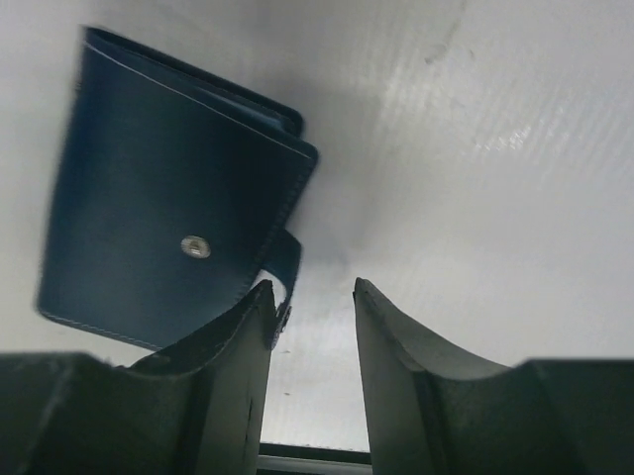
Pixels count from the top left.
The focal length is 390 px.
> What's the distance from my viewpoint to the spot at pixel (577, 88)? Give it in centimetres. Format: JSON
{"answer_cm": 14.1}
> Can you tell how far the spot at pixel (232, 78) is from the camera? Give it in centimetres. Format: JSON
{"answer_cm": 13.5}
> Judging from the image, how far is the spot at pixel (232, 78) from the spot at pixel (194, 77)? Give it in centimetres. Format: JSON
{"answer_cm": 1.5}
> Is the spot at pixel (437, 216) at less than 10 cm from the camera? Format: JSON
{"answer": false}
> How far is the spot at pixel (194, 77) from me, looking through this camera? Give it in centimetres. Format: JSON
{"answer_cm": 12.5}
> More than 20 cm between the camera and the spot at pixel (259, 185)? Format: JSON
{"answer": false}
